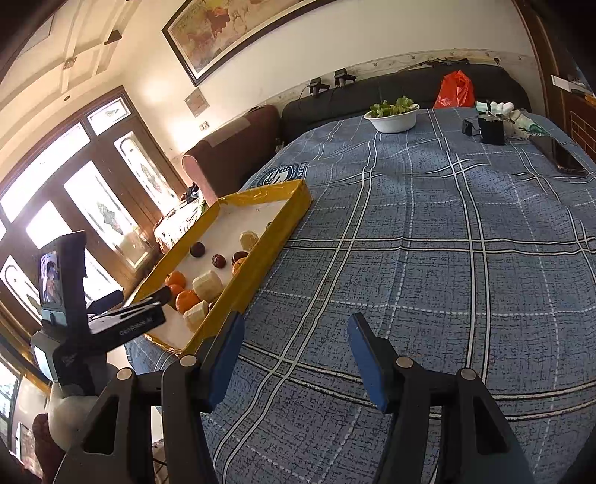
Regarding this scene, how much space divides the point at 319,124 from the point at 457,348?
1.70m

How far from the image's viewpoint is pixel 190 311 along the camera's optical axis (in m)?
0.25

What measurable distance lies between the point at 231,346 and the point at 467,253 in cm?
22.1

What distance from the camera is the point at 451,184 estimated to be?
0.26m

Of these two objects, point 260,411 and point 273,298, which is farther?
point 273,298

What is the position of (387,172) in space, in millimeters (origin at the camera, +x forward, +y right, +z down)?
(339, 154, -141)

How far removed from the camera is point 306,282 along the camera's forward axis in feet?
0.83

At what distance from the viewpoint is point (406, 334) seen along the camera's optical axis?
15.9 cm

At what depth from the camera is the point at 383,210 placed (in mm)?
284

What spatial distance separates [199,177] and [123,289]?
2.24 meters

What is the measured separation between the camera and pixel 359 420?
126 mm

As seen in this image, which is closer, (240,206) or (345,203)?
(345,203)

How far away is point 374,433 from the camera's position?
0.11 meters

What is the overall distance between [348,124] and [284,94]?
4.680ft

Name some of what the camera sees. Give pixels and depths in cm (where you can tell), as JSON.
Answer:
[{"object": "phone", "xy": [559, 153]}, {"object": "black cup", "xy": [492, 130]}, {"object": "red bag", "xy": [453, 89]}, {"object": "tray", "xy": [278, 220], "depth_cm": 30.2}]

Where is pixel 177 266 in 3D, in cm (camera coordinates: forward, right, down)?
(40.6, -22.9, 1.9)

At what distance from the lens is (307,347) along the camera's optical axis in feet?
0.64

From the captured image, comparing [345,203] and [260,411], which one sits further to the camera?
[345,203]
